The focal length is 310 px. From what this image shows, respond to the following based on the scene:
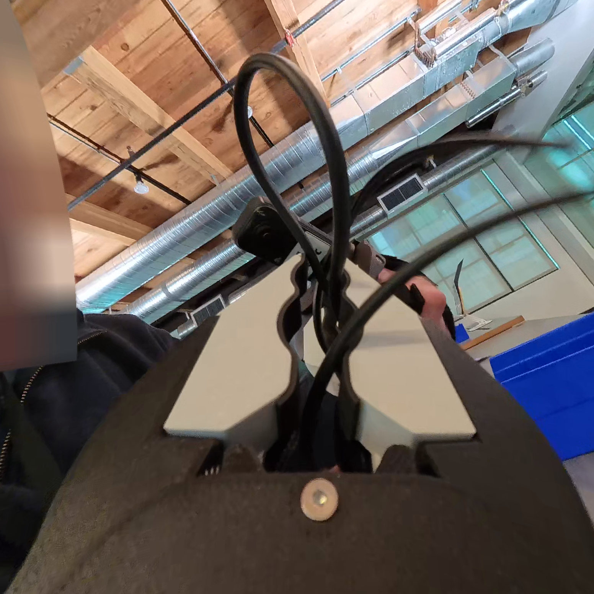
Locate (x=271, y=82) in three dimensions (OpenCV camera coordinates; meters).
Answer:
(-0.222, -2.011, 2.835)

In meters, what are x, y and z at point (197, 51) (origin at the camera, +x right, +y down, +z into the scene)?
(-0.748, -1.886, 2.356)

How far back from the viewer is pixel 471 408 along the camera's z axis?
6.6cm

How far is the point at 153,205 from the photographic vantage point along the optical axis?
3635 mm

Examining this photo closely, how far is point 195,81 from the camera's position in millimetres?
2556

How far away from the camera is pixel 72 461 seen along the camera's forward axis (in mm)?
266

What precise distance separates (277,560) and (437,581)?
2.2 centimetres

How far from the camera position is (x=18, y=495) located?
8.68 inches

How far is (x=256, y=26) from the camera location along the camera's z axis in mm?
2353

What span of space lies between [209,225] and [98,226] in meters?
1.020

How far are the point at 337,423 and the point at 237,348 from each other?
31.5 cm

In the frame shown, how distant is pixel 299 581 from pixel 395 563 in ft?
0.044

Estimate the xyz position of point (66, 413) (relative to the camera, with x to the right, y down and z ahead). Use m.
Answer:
(-0.197, 0.099, 0.285)

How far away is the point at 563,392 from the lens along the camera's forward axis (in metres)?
0.331

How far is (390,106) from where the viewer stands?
2.809 meters

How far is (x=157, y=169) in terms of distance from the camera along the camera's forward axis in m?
3.203
